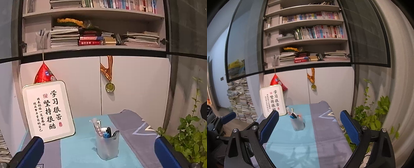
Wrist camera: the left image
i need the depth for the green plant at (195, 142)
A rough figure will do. About 57cm.
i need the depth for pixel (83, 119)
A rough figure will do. About 66cm.
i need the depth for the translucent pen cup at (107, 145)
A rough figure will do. About 36cm.
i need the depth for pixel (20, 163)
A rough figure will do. About 6cm.
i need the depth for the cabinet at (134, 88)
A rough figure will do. About 89cm.
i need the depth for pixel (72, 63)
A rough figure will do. About 78cm.
